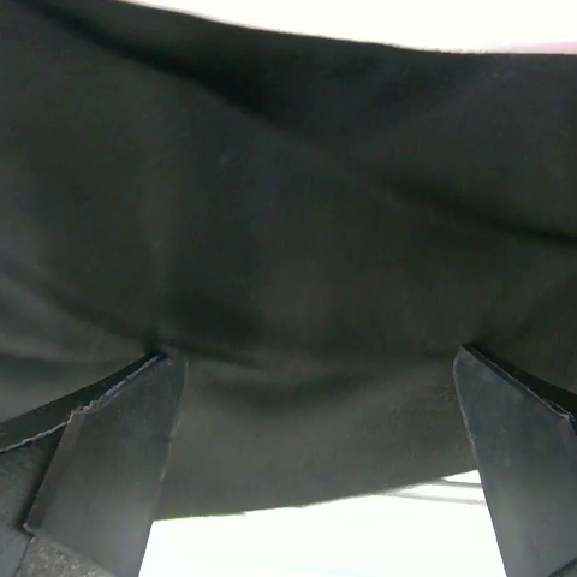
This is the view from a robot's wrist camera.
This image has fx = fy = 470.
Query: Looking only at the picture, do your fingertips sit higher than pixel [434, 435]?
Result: Yes.
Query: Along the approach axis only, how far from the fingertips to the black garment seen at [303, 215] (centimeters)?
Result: Approx. 1.2cm.
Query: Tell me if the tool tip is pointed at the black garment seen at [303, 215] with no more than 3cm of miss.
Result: no
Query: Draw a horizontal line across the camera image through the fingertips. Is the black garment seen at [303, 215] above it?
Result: Yes.
